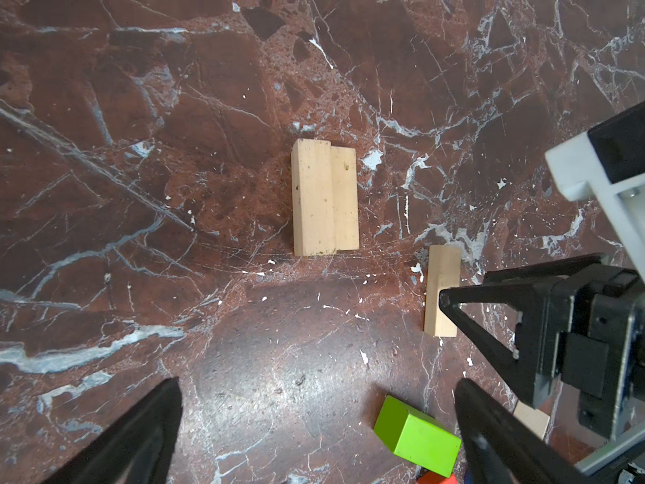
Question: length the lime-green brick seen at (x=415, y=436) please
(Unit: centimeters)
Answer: Roughly 6.8 centimeters.

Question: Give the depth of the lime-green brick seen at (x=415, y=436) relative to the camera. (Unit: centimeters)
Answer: Roughly 20.8 centimeters.

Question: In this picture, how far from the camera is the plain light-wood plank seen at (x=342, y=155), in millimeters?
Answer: Roughly 212 millimeters.

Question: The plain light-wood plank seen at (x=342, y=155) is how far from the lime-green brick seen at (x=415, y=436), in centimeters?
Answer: Roughly 20.9 centimeters.

